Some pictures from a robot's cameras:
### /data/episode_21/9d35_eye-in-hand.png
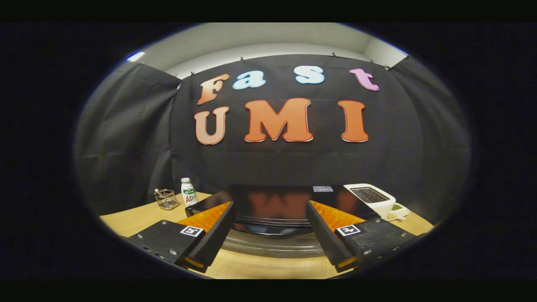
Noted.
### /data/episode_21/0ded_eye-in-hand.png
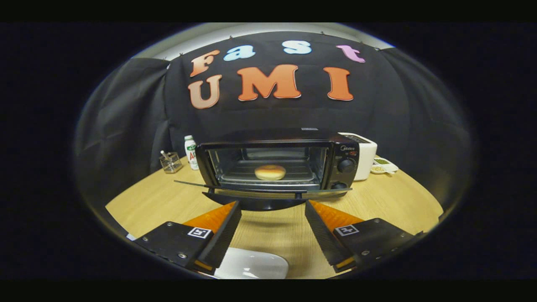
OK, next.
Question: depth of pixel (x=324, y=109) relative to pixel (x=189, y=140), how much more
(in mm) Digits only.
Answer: 195

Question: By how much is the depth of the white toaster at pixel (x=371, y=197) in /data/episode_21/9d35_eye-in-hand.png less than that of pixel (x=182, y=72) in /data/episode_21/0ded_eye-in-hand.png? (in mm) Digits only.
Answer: 394

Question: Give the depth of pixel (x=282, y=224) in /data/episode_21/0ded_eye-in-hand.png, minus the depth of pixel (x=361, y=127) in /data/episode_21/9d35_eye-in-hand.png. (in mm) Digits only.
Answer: -399

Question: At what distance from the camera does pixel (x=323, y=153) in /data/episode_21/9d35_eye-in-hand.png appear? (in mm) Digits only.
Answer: 735

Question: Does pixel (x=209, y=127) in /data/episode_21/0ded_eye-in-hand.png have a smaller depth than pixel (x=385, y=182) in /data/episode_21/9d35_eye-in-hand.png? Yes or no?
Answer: no

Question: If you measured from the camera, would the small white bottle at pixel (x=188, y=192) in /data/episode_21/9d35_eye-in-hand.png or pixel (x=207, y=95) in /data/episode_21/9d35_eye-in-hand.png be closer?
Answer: small white bottle at pixel (x=188, y=192) in /data/episode_21/9d35_eye-in-hand.png

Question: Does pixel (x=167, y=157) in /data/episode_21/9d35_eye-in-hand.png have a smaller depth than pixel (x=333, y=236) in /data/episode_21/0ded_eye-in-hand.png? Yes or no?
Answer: no

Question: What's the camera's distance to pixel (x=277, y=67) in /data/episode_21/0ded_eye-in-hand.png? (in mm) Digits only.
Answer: 675

